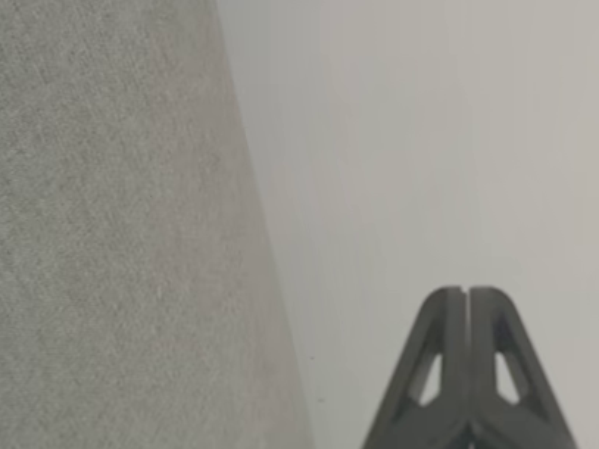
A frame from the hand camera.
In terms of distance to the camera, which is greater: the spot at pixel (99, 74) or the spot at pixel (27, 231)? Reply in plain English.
The spot at pixel (99, 74) is further.
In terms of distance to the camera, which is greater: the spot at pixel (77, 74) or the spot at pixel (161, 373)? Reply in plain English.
The spot at pixel (161, 373) is further.
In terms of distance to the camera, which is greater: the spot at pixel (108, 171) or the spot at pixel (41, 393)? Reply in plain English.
The spot at pixel (108, 171) is further.
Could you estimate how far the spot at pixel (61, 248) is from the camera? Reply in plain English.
It's about 25.1 cm away.
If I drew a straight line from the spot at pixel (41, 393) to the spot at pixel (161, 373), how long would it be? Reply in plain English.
Close to 7.6 cm.
